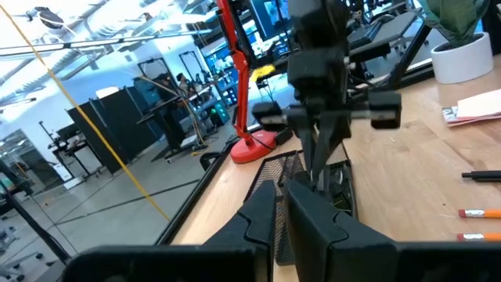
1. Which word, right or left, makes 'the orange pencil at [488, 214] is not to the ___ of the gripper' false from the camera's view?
Right.
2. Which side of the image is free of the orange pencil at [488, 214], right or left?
Left.
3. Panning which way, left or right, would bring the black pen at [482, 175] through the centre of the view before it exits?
Right.
